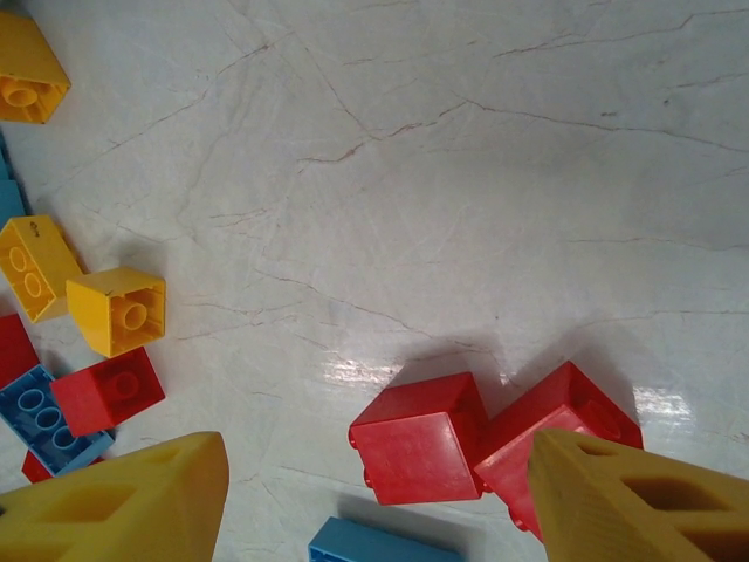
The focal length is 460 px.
Would denying that the red lego at (414,438) is to the right of the blue lego at (29,410) be a mistake?
yes

If depth keying removed only the more distant of the red lego at (414,438) and the blue lego at (29,410), would the blue lego at (29,410) disappear from the picture?
yes

If the blue lego at (29,410) is tapped gently on its left side as the camera sees it, so it shifts a bit, are the red lego at (414,438) and the blue lego at (29,410) closer together or further apart afterwards?
closer together

